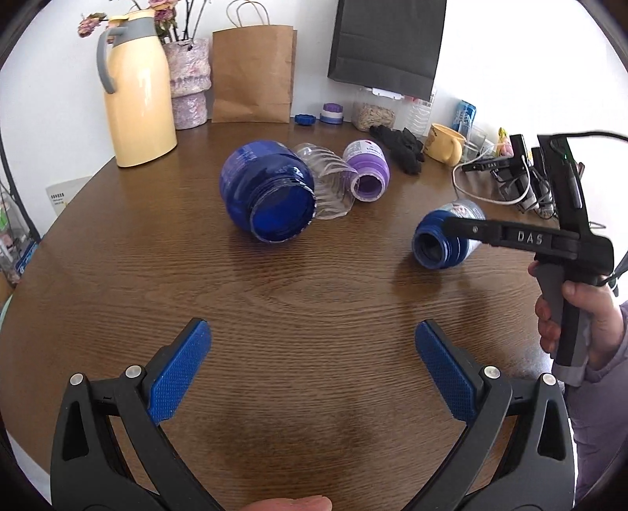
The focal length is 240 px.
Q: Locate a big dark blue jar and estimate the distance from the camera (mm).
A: (267,192), 182 mm
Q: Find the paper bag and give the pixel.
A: (253,74)
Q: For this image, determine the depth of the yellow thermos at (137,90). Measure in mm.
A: 262
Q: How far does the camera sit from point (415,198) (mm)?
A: 344
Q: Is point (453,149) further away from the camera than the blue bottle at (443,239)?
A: yep
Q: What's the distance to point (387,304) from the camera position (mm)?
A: 205
